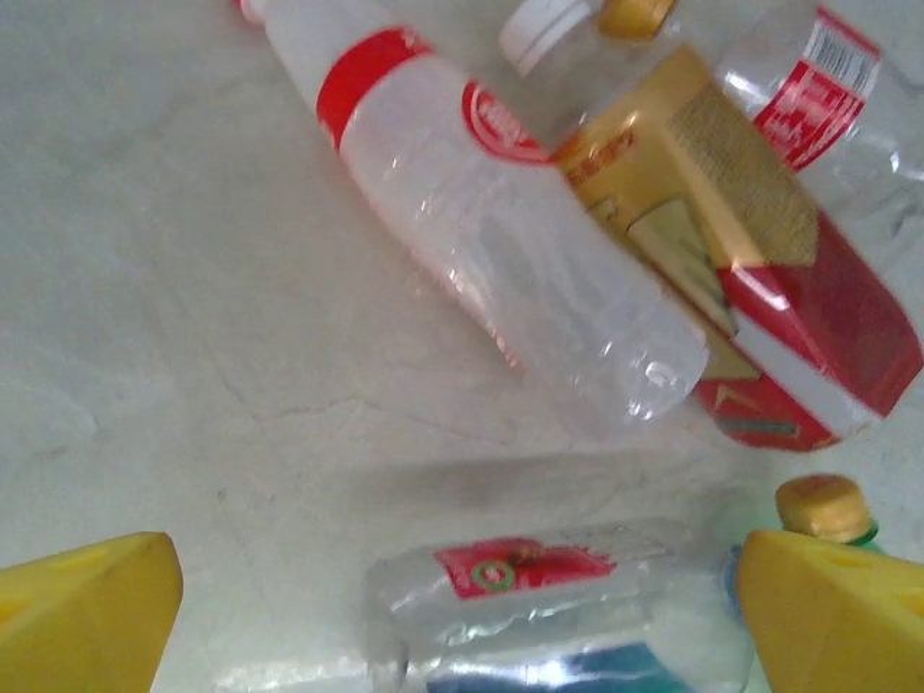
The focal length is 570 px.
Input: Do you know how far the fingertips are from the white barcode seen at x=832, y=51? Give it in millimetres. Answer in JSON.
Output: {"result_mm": 216}
